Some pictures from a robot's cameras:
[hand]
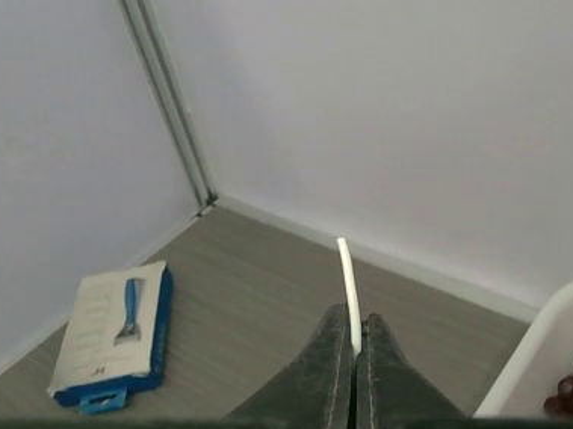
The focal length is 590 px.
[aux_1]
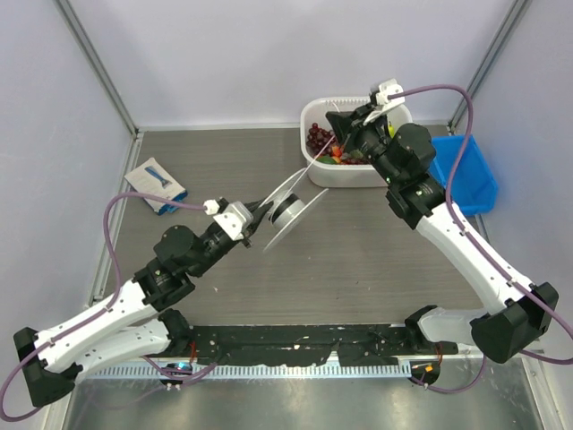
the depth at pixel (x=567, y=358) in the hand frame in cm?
50.0 cm
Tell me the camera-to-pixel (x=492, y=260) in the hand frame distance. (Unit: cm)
67.8 cm
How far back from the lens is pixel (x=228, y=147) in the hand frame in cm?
91.0 cm
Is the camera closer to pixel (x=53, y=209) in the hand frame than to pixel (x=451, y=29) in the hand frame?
Nope
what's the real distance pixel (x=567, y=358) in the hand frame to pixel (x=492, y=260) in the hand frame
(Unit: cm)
19.3 cm
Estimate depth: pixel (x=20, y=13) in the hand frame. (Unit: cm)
74.5 cm
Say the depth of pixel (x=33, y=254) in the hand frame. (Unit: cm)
83.3 cm
